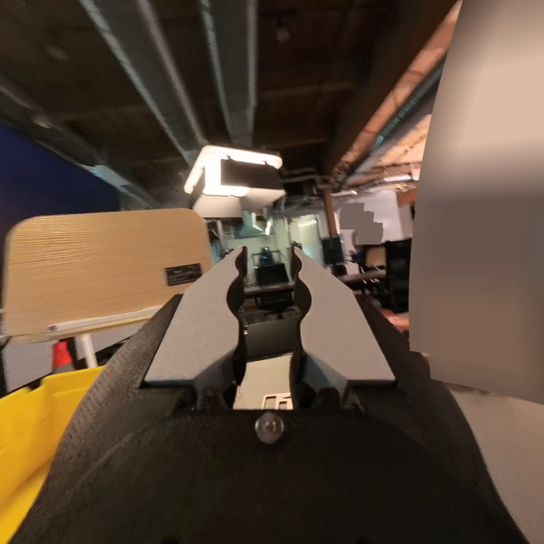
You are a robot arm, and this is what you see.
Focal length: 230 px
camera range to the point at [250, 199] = 80 centimetres
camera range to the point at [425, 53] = 294 centimetres
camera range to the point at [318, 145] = 479 centimetres
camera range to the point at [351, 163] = 469 centimetres
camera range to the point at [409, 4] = 217 centimetres
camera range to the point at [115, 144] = 346 centimetres
